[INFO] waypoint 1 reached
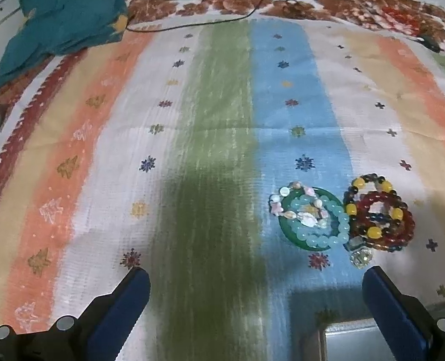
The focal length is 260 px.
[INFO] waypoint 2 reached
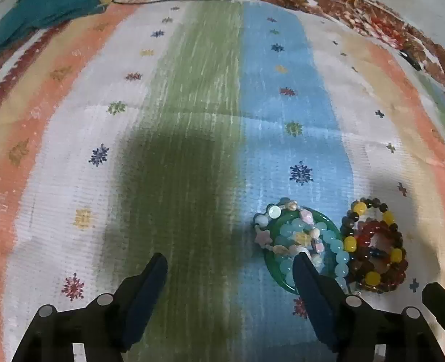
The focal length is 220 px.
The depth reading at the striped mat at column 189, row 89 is 9.2 inches.
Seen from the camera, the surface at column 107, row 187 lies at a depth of 6.7 inches.
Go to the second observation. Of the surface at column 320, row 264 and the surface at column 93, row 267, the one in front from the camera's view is the surface at column 93, row 267.
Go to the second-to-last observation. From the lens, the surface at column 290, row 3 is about 24.0 inches away.
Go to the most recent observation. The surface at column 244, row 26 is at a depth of 12.6 inches.
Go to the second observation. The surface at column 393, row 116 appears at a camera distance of 10.5 inches.
